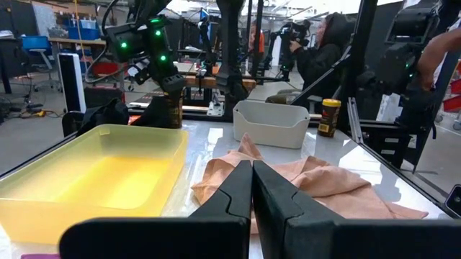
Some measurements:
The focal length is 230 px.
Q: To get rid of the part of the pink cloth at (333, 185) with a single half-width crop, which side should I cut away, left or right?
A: Right
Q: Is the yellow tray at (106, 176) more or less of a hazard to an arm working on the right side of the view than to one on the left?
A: Less
